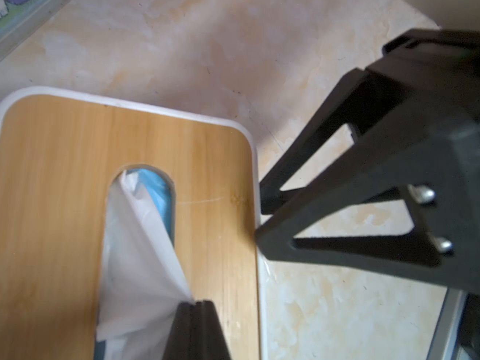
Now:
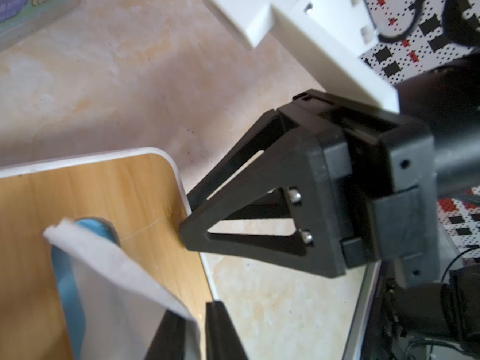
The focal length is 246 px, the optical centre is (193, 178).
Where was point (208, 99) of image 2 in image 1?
[255, 52]
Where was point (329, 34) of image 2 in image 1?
out of view
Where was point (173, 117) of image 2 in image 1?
[216, 78]
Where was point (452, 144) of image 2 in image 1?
out of view
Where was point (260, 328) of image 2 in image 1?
[329, 305]
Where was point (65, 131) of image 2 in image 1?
hidden
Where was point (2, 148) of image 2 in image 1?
hidden
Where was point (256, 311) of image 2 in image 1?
[323, 287]
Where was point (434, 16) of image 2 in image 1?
out of view
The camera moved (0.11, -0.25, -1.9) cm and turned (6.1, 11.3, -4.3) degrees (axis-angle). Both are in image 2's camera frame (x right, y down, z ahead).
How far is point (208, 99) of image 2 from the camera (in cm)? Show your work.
Match in image 1: (255, 52)
Lens distortion: small, but non-square pixels can throw off triangulation
Depth ≈ 27.5 cm
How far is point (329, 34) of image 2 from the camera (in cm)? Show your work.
Match in image 1: out of view, so can't triangulate
Depth ≈ 9.2 cm
